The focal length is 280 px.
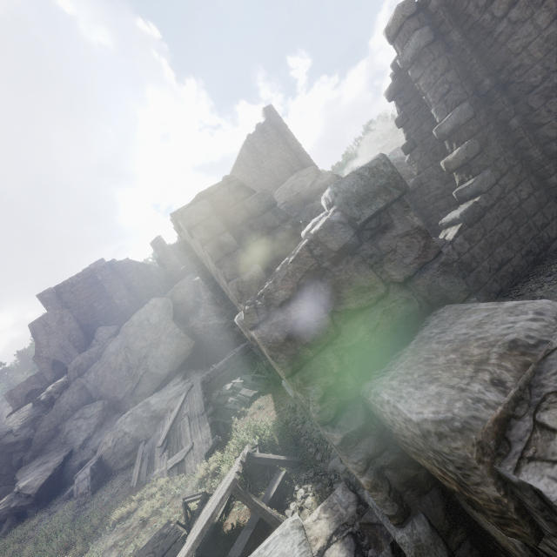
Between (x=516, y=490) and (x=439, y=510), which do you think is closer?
(x=516, y=490)

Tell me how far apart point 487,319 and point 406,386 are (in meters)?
0.48

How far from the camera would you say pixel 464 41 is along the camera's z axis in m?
7.79

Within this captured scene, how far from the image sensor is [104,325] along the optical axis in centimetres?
2495

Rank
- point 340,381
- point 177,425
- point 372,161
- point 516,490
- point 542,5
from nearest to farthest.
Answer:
point 516,490 < point 340,381 < point 372,161 < point 542,5 < point 177,425

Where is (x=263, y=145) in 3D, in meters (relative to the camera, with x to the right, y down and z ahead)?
(-1.77, -15.40, 32.31)

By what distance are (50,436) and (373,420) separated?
86.7ft

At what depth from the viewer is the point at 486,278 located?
7418mm

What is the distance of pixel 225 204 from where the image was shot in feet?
20.7

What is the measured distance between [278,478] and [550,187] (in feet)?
34.8

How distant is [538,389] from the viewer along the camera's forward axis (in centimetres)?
90

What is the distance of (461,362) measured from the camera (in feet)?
3.73

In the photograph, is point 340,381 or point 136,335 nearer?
point 340,381

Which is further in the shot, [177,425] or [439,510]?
[177,425]

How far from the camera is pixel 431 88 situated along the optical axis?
8273mm

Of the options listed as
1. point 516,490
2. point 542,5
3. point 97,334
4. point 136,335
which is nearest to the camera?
point 516,490

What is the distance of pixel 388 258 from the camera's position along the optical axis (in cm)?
172

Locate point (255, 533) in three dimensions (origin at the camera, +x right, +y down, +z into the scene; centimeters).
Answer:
(-38, 422, 462)

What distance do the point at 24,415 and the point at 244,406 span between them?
23347 millimetres

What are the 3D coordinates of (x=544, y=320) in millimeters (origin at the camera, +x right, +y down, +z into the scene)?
(1015, 161, 1063)

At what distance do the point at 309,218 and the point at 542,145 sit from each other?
16.6 m

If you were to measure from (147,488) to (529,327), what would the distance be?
38.6 ft

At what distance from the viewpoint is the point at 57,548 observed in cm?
871
